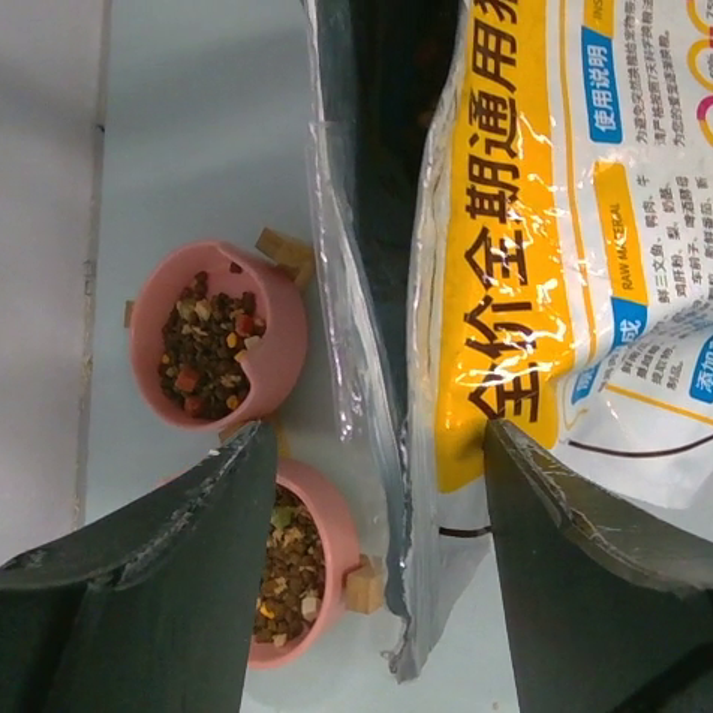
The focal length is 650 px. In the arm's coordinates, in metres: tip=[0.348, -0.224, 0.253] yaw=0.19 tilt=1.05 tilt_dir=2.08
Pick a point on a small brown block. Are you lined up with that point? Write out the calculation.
Small brown block: pixel (364, 578)
Spot straight below the gripper: (590, 426)
Error right in the picture ≈ -0.123 m
Error up in the picture ≈ -0.088 m
Picture right, in the arm's axes = (cos(yaw), sin(yaw)) = (cos(0.19), sin(0.19)) = (0.982, 0.189)
Picture up, in the arm's axes = (-sin(yaw), cos(yaw)) = (-0.189, 0.982)
Move = error right × picture right + error up × picture up = -0.123 × (0.982, 0.189) + (-0.088) × (-0.189, 0.982) = (-0.104, -0.110) m
Target = tip + move = (0.348, -0.224) + (-0.104, -0.110) = (0.244, -0.334) m
Length of the move = √((-0.104)² + (-0.110)²) = 0.151 m
Lined up (within 0.02 m)? 0.151 ≥ 0.02, so no
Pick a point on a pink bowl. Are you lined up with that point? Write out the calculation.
Pink bowl: pixel (271, 364)
Spot straight below the gripper: (590, 426)
Error right in the picture ≈ -0.181 m
Error up in the picture ≈ 0.039 m
Picture right, in the arm's axes = (cos(yaw), sin(yaw)) = (cos(0.19), sin(0.19)) = (0.982, 0.189)
Picture up, in the arm's axes = (-sin(yaw), cos(yaw)) = (-0.189, 0.982)
Move = error right × picture right + error up × picture up = -0.181 × (0.982, 0.189) + 0.039 × (-0.189, 0.982) = (-0.185, 0.004) m
Target = tip + move = (0.348, -0.224) + (-0.185, 0.004) = (0.163, -0.220) m
Length of the move = √((-0.185)² + 0.004²) = 0.185 m
Lined up (within 0.02 m)? 0.185 ≥ 0.02, so no
